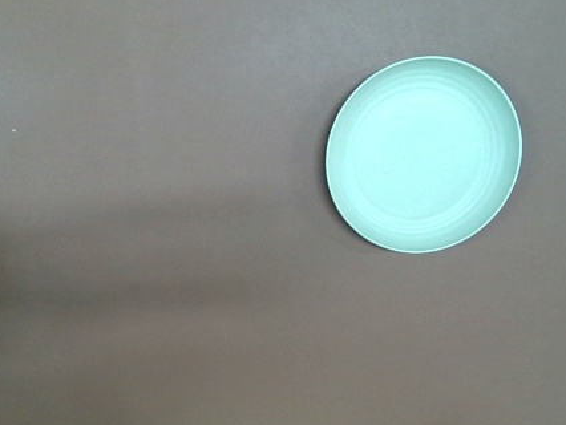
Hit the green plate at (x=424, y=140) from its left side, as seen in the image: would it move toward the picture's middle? no
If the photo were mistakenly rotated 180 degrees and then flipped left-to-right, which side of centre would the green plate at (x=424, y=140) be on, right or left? right
